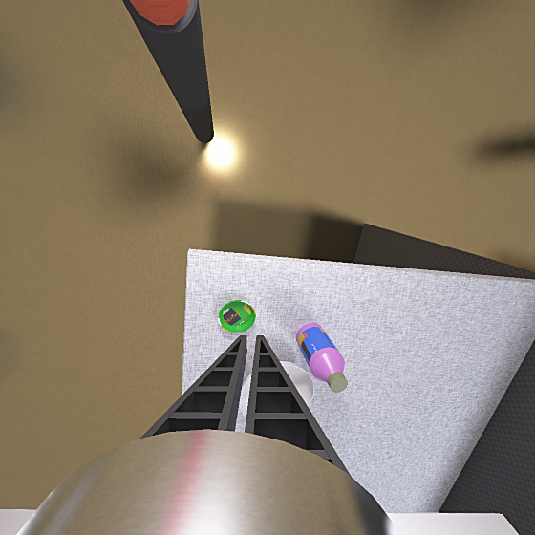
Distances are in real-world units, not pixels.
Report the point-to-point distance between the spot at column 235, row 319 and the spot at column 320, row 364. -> Approximately 17 cm
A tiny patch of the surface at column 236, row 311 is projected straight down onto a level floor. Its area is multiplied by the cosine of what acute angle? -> Approximately 0 degrees
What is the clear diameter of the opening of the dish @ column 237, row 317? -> Approximately 7 cm
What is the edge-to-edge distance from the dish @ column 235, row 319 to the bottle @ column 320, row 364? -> Approximately 10 cm
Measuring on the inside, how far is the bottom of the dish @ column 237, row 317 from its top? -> Approximately 1 cm
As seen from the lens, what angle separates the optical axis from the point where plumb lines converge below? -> Approximately 22 degrees
